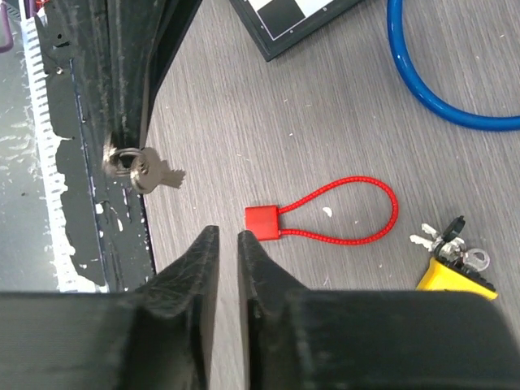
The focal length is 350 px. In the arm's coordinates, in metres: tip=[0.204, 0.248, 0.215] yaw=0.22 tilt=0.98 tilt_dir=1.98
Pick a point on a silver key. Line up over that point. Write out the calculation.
Silver key: pixel (152, 174)
Spot straight below the gripper: (285, 228)
Gap right in the picture ≈ -0.018 m
Gap up in the picture ≈ 0.022 m
Picture right, in the arm's axes = (cos(yaw), sin(yaw)) = (cos(0.22), sin(0.22)) = (0.976, 0.218)
Picture up, in the arm's axes = (-sin(yaw), cos(yaw)) = (-0.218, 0.976)
Move = gap right · picture right + gap up · picture up = -0.018 · (0.976, 0.218) + 0.022 · (-0.218, 0.976) = (-0.022, 0.018) m
Target = tip + move = (0.204, 0.248) + (-0.022, 0.018) = (0.182, 0.266) m
Distance to move = √((-0.022)² + 0.018²) = 0.028 m
Lined up before the move (within 0.02 m)? 0.028 ≥ 0.02, so no
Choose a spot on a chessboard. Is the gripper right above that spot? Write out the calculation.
Chessboard: pixel (279, 20)
Spot straight below the gripper: (285, 228)
Gap right in the picture ≈ -0.002 m
Gap up in the picture ≈ 0.198 m
Picture right, in the arm's axes = (cos(yaw), sin(yaw)) = (cos(0.22), sin(0.22)) = (0.976, 0.218)
Picture up, in the arm's axes = (-sin(yaw), cos(yaw)) = (-0.218, 0.976)
Move = gap right · picture right + gap up · picture up = -0.002 · (0.976, 0.218) + 0.198 · (-0.218, 0.976) = (-0.045, 0.193) m
Target = tip + move = (0.204, 0.248) + (-0.045, 0.193) = (0.159, 0.441) m
Distance to move = √((-0.045)² + 0.193²) = 0.198 m
Lined up (within 0.02 m)? 0.198 ≥ 0.02, so no
